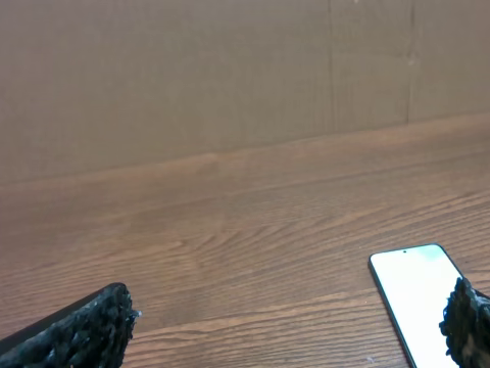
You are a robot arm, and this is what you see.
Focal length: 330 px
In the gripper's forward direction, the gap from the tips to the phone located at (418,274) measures 16.7cm.
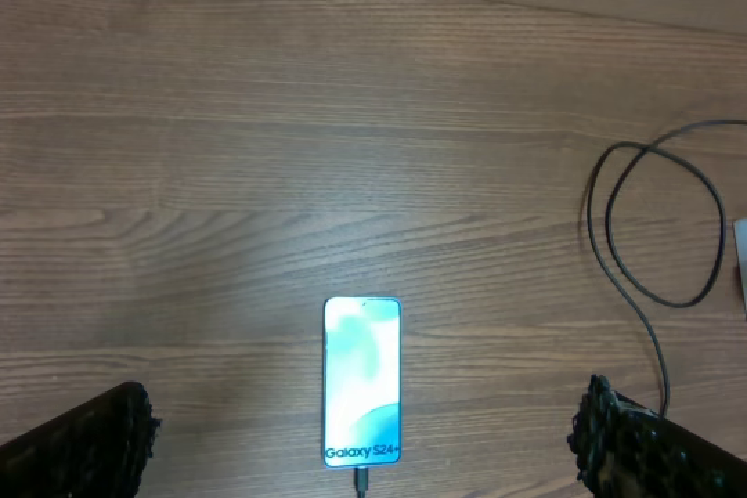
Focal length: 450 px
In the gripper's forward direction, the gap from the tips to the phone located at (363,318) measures 29.4cm.
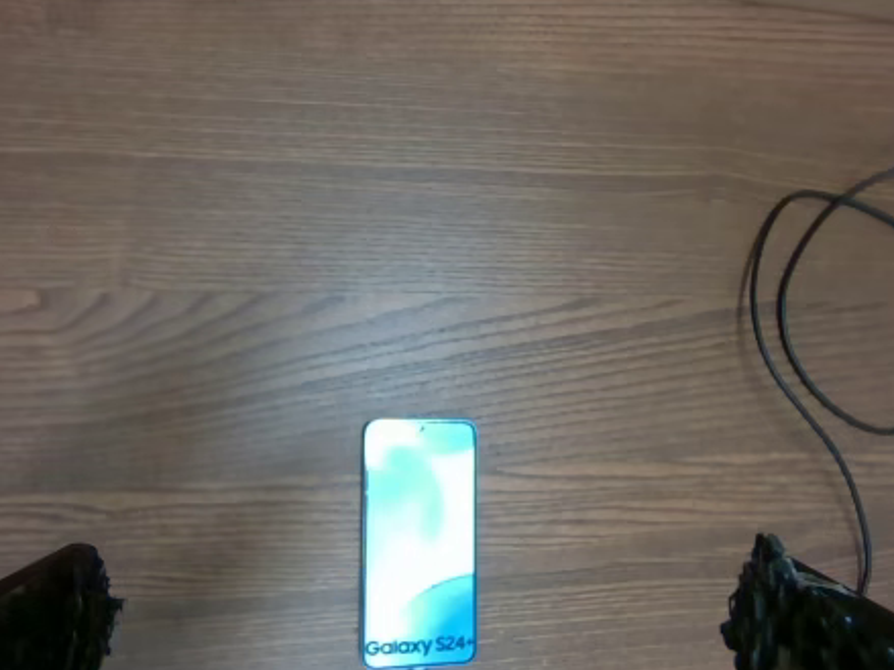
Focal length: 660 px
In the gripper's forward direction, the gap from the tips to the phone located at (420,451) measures 29.4cm.
